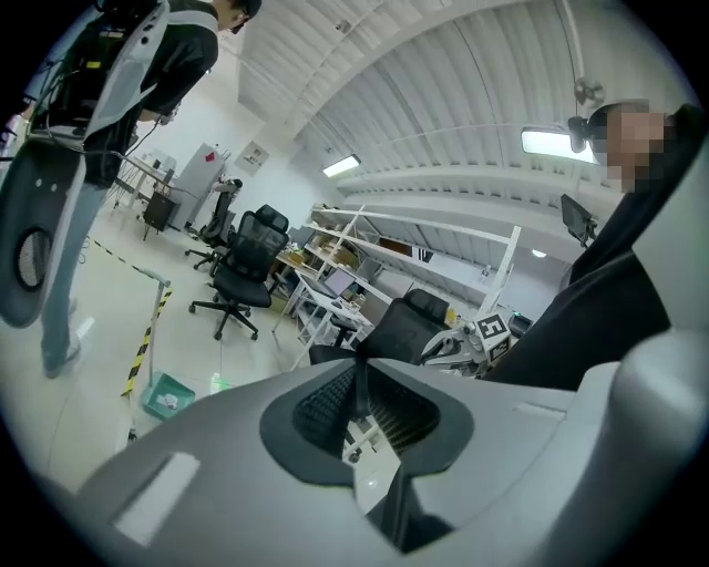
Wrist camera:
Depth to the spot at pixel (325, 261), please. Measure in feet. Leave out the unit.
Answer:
8.0
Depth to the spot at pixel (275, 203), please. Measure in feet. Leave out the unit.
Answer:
10.7
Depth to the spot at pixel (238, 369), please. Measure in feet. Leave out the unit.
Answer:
3.3
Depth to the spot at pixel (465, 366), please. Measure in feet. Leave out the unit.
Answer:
1.0
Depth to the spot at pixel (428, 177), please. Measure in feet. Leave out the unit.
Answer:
6.8
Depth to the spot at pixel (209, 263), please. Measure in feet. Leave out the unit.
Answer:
6.6
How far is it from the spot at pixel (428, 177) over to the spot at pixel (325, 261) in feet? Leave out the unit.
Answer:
6.4
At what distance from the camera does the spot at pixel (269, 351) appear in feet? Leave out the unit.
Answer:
4.7
